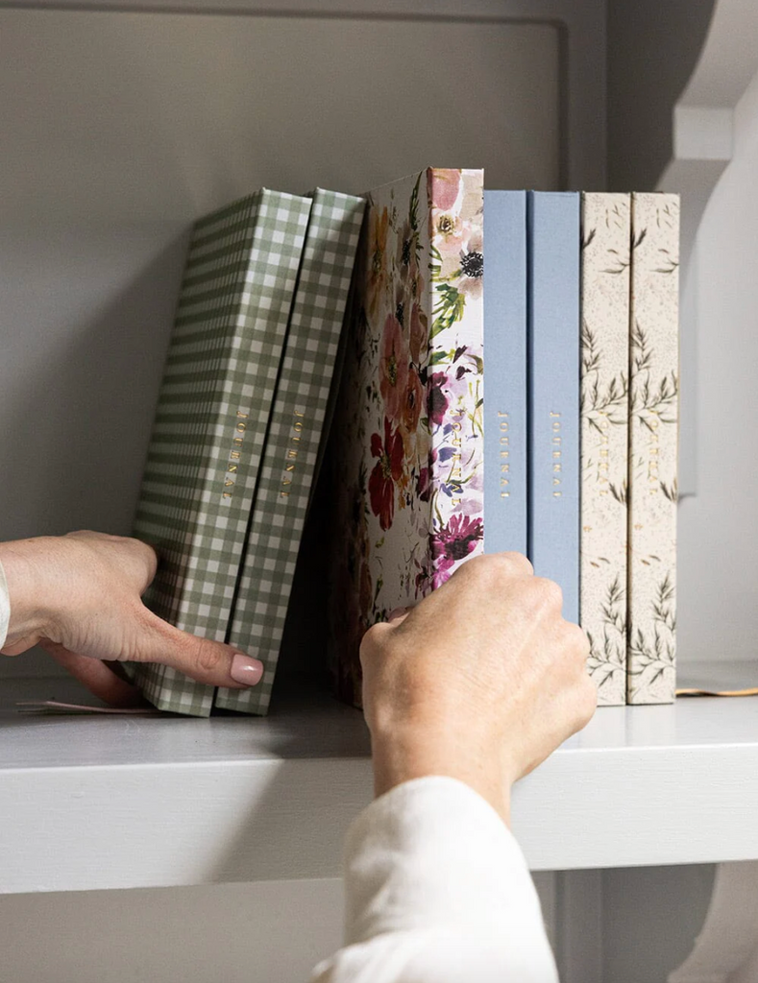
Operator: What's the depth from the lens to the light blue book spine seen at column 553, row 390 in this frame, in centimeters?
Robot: 72.8 centimeters.
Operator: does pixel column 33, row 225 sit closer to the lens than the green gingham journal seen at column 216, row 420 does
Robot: No.
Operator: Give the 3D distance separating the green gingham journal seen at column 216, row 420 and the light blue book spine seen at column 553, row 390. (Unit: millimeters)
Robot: 147 millimeters.
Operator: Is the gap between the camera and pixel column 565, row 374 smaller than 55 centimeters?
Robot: No.
